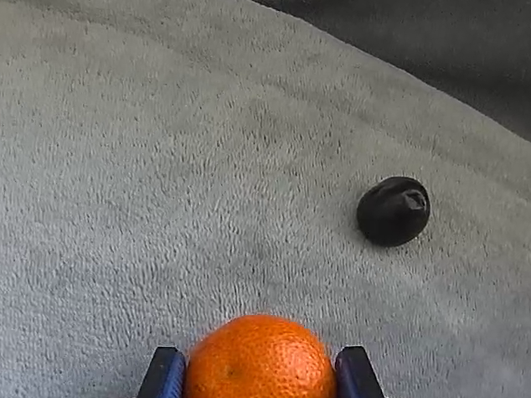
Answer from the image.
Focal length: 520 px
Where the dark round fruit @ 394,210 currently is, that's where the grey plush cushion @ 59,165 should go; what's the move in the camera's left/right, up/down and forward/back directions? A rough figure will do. Right: 10 cm; down: 1 cm; forward: 1 cm.
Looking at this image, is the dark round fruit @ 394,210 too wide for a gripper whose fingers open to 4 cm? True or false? False.
